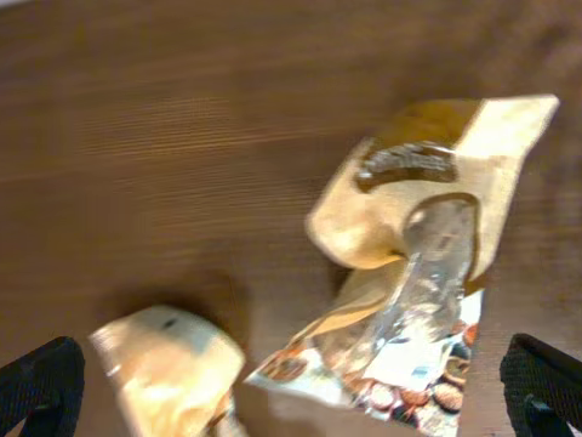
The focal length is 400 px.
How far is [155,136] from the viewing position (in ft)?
1.05

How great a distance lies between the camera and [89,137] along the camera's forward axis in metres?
0.34

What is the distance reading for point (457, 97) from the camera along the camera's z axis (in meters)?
0.26

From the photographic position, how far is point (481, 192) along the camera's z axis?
226mm

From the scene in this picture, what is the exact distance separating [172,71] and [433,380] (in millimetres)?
298

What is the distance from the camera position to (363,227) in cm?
23.8

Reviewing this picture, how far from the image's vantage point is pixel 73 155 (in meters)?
0.34

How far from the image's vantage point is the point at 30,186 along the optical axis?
354 millimetres

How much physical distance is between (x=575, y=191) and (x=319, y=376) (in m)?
0.20

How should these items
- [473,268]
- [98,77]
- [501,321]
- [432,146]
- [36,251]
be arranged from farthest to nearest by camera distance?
[36,251]
[98,77]
[501,321]
[473,268]
[432,146]

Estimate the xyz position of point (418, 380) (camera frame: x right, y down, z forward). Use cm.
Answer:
(8.5, 10.7, 25.5)

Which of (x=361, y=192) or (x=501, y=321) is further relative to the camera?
(x=501, y=321)

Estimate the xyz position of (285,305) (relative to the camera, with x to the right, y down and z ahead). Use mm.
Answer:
(-4, 66, 301)

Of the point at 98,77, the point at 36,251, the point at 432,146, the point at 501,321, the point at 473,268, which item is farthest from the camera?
the point at 36,251

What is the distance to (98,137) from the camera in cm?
33.4

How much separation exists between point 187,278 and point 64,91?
190 mm

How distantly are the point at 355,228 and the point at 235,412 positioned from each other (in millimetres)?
188

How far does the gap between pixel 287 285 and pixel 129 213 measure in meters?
0.15

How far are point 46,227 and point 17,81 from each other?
0.13 metres

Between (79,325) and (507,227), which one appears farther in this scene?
(79,325)

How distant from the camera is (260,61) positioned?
0.29 metres

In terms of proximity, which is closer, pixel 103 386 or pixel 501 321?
pixel 501 321

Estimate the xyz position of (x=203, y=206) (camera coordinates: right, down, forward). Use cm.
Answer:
(-6.9, -0.9, 31.4)
